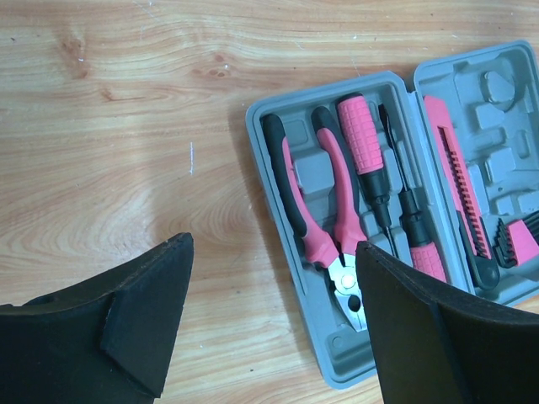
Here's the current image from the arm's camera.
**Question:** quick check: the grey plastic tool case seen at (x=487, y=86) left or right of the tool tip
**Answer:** right

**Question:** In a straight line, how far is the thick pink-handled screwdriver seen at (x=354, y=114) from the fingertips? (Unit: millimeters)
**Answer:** 128 mm

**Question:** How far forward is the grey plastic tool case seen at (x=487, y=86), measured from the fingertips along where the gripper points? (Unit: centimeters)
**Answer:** 17.2 cm

